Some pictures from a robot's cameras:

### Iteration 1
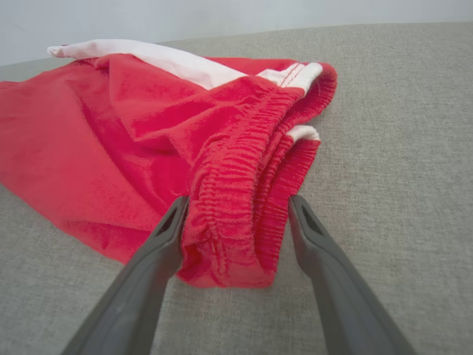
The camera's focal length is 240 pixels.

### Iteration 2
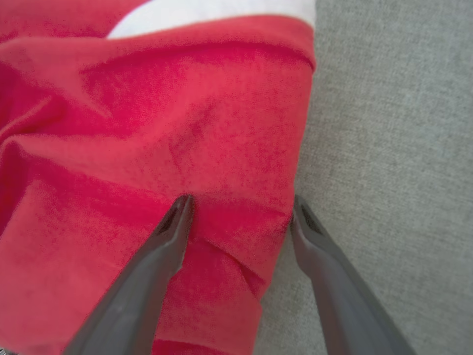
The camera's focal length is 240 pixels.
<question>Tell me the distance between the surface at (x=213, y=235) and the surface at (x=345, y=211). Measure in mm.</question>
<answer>53 mm</answer>
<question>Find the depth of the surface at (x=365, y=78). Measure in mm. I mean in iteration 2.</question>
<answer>91 mm</answer>
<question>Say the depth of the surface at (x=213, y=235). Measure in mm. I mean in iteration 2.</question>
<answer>99 mm</answer>
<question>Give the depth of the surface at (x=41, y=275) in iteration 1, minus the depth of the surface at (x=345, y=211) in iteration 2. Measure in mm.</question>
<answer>28 mm</answer>
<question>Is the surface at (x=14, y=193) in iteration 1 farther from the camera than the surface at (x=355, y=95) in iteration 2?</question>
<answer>Yes</answer>
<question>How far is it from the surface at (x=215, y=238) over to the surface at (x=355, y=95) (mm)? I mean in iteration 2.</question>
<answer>79 mm</answer>
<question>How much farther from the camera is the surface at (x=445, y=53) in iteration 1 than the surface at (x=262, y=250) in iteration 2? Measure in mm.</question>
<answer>78 mm</answer>
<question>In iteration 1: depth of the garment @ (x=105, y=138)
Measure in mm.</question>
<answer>146 mm</answer>
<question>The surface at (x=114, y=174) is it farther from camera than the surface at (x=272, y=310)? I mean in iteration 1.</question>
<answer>Yes</answer>
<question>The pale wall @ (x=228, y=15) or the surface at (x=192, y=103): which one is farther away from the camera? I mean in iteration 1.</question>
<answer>The pale wall @ (x=228, y=15)</answer>
